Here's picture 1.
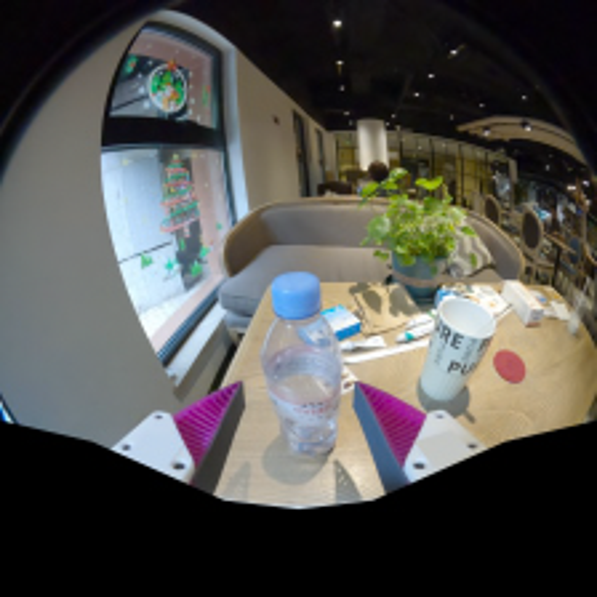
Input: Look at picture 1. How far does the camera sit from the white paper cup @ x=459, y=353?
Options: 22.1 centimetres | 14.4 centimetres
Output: 22.1 centimetres
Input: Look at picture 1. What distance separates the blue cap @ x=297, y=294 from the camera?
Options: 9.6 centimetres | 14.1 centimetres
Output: 14.1 centimetres
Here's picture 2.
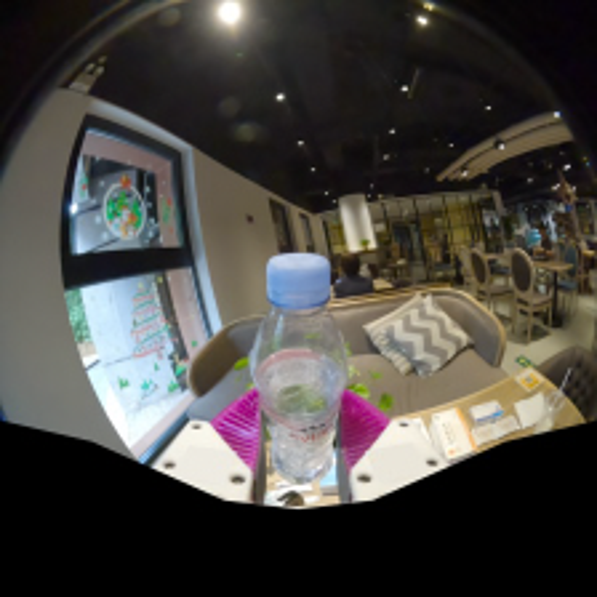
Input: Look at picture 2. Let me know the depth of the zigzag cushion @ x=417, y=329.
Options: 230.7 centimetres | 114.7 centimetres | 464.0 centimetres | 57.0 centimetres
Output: 114.7 centimetres
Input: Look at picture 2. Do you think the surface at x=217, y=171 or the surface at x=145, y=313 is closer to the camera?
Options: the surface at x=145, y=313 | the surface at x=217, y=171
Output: the surface at x=145, y=313
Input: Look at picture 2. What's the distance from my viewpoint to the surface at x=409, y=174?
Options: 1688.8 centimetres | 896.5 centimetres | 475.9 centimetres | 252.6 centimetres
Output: 475.9 centimetres
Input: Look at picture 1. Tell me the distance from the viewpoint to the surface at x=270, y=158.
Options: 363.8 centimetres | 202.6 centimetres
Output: 202.6 centimetres
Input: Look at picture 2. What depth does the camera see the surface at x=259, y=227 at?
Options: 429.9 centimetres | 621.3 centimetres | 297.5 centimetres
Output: 297.5 centimetres
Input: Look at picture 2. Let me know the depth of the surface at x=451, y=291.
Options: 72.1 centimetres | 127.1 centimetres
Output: 127.1 centimetres
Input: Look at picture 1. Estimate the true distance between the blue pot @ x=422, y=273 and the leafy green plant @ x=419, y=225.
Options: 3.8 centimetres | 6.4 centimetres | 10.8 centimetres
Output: 10.8 centimetres
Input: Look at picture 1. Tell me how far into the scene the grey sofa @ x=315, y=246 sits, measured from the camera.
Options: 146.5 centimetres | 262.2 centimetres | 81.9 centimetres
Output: 146.5 centimetres
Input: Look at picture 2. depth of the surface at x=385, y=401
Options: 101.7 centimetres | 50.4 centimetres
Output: 50.4 centimetres
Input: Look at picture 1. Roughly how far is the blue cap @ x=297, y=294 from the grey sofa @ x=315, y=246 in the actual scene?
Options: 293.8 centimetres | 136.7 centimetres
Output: 136.7 centimetres
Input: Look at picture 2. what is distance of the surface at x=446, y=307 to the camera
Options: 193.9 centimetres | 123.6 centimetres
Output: 123.6 centimetres
